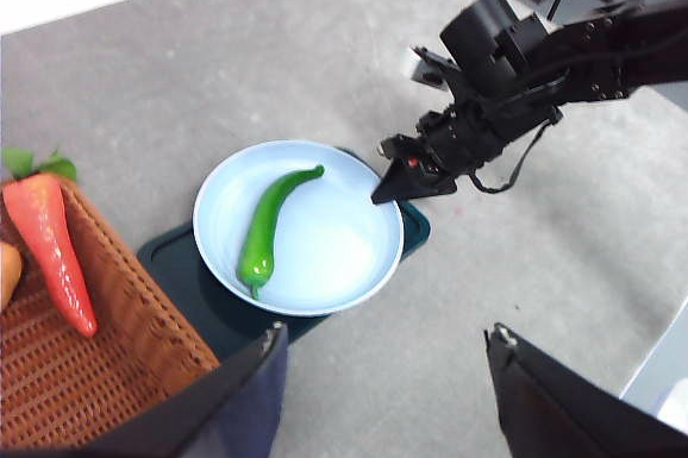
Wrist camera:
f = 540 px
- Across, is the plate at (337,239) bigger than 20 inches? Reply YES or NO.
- NO.
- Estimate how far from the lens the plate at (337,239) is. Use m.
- It's roughly 0.569 metres from the lens.
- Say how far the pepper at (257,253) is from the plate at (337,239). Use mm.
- Somewhere around 92 millimetres.
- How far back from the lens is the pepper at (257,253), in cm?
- Estimated at 51.0 centimetres.
